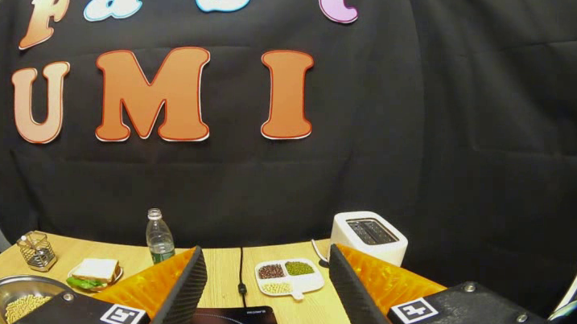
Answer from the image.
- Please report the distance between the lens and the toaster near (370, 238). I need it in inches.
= 18.9
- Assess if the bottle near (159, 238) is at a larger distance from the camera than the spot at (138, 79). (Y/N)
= N
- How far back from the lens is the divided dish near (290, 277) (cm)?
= 56.7
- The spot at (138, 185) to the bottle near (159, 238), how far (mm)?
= 283
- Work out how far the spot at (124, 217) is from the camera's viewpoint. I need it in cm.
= 69.4
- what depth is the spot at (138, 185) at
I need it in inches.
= 27.1
